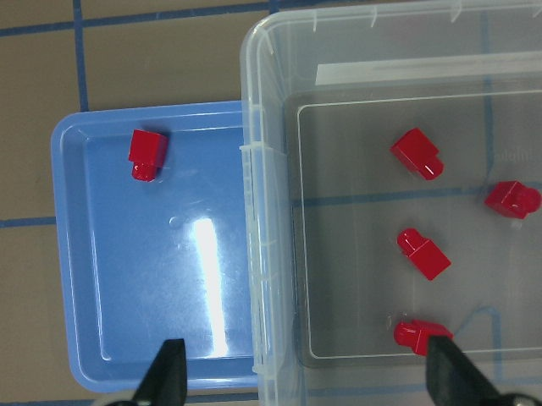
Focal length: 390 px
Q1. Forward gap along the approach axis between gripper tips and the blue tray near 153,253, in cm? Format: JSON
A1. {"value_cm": 32.1}

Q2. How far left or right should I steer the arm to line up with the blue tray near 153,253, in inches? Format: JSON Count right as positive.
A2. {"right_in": -6.4}

